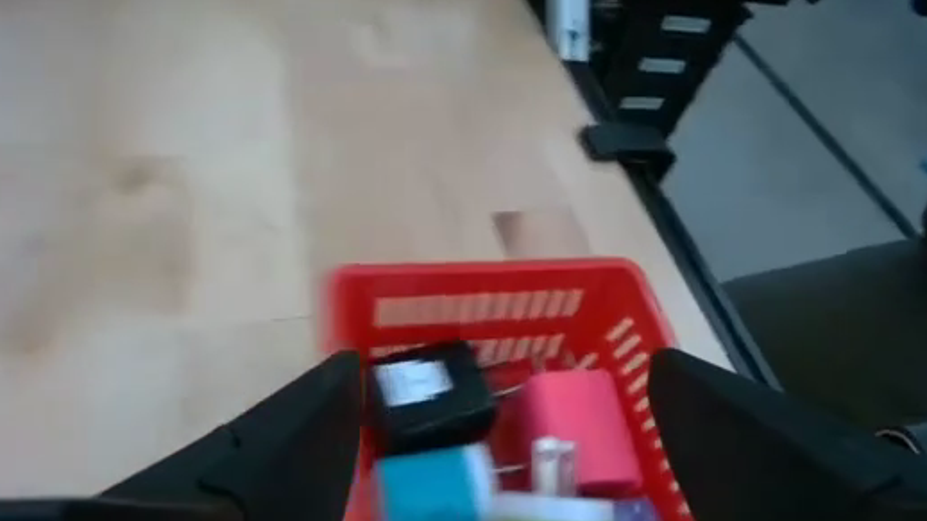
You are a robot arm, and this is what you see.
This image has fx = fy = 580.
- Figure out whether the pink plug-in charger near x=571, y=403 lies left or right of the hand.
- Right.
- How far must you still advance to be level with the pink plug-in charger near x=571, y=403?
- 6.6 cm.
